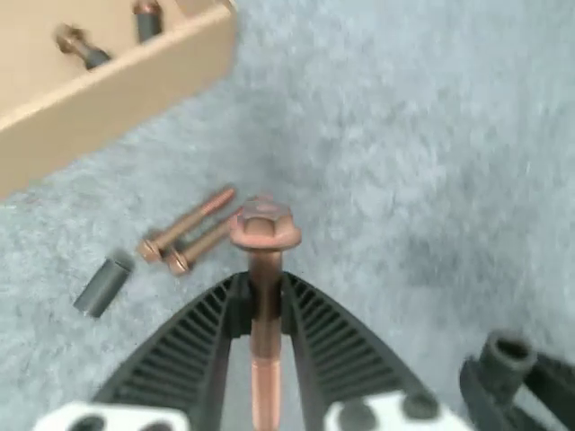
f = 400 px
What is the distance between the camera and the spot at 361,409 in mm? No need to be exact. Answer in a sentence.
The spot at 361,409 sits about 73 mm away.
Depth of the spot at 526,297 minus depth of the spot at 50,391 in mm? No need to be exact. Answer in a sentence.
It's 61 mm deeper.
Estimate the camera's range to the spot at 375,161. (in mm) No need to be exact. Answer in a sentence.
It's 310 mm away.
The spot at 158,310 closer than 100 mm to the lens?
no
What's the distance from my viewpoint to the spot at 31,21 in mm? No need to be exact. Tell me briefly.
294 mm from the camera.
